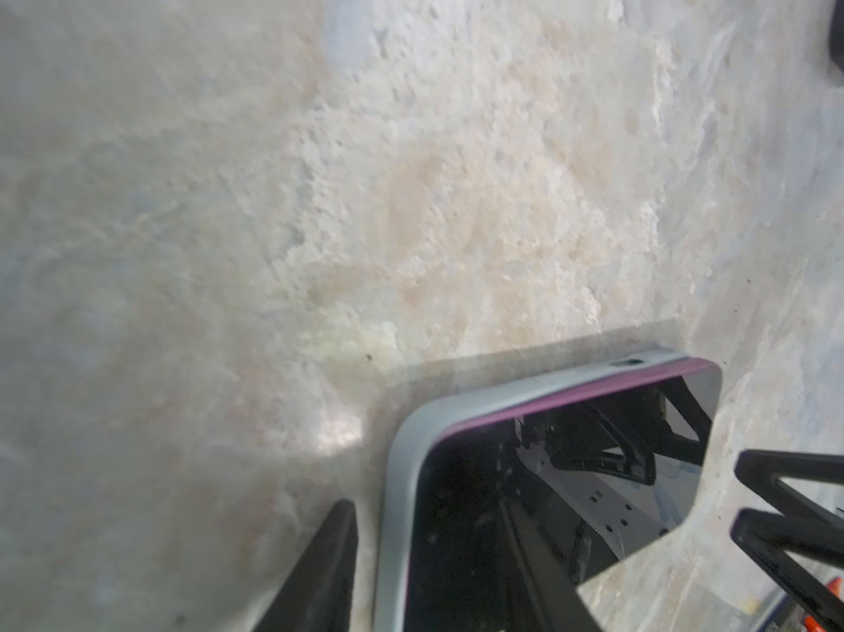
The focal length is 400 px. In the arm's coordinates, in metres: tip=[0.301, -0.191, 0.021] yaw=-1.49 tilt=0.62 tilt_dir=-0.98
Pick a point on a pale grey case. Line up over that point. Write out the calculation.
Pale grey case: at (398, 480)
Going straight down, the gripper lands at: (422, 521)
Error right in the picture ≈ -0.004 m
Error up in the picture ≈ 0.009 m
Picture right, in the arm's axes = (cos(yaw), sin(yaw)) = (cos(-1.49), sin(-1.49)) = (0.081, -0.997)
Picture up, in the arm's axes = (-sin(yaw), cos(yaw)) = (0.997, 0.081)
Move = error right × picture right + error up × picture up = -0.004 × (0.081, -0.997) + 0.009 × (0.997, 0.081) = (0.009, 0.005) m
Target = tip + move = (0.301, -0.191) + (0.009, 0.005) = (0.310, -0.186) m
Distance to move = √(0.009² + 0.005²) = 0.010 m
Lined up already (within 0.02 m)? 0.010 < 0.02, so yes
